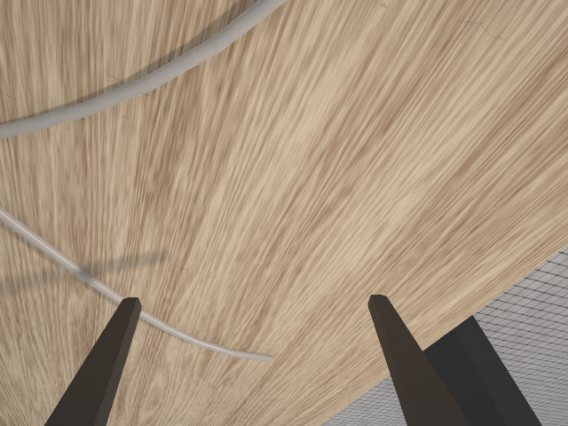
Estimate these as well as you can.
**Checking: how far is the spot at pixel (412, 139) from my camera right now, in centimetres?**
about 12.7cm

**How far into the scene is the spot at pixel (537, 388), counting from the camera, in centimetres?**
about 223.1cm

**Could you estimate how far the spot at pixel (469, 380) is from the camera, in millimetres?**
about 1329mm

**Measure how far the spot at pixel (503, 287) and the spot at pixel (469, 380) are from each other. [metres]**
about 1.424m

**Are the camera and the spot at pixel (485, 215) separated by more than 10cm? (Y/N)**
Y

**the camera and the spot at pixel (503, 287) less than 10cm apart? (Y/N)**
N

